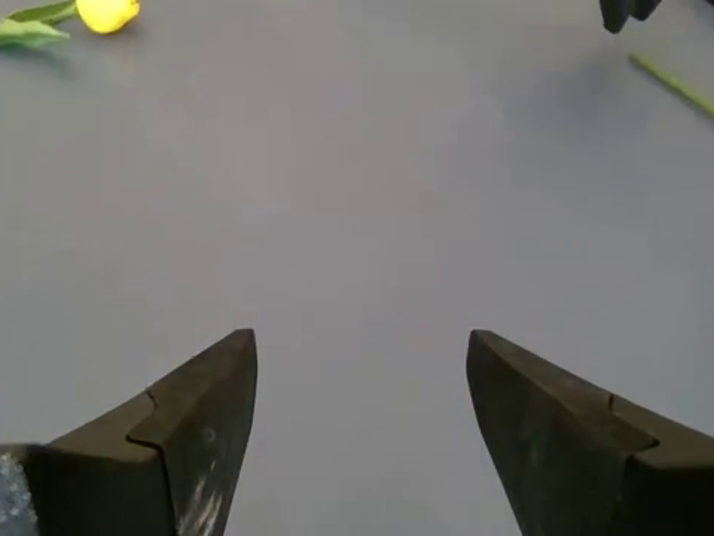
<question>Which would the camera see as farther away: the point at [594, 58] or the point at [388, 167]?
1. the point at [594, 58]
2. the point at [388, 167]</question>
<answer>1.</answer>
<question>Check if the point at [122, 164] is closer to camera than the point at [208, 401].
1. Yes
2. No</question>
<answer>2.</answer>
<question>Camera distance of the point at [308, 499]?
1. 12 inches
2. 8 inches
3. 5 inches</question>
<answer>2.</answer>
